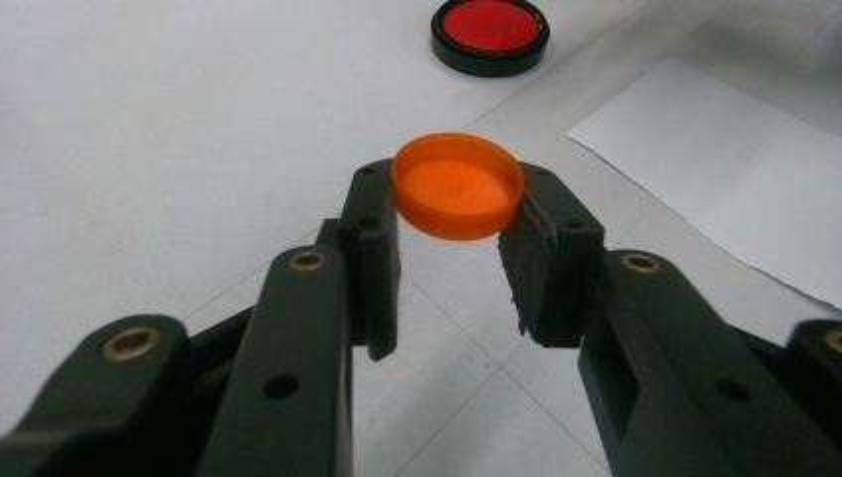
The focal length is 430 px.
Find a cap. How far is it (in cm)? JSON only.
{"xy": [457, 185], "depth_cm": 11.1}
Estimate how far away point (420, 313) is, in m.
0.164
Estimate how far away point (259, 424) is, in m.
0.050
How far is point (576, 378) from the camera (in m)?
0.150
